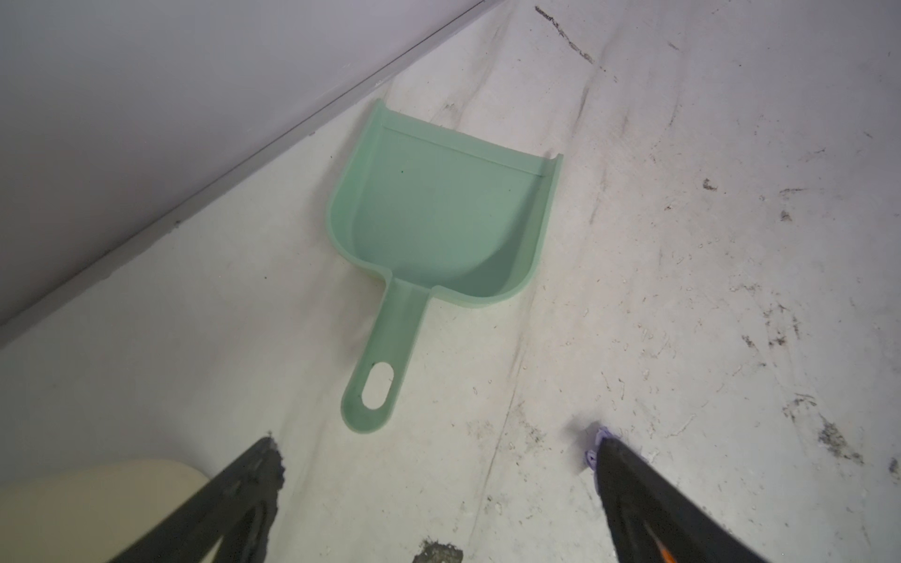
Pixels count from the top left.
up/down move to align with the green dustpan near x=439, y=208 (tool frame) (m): up: 0.026
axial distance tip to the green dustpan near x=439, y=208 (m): 0.168
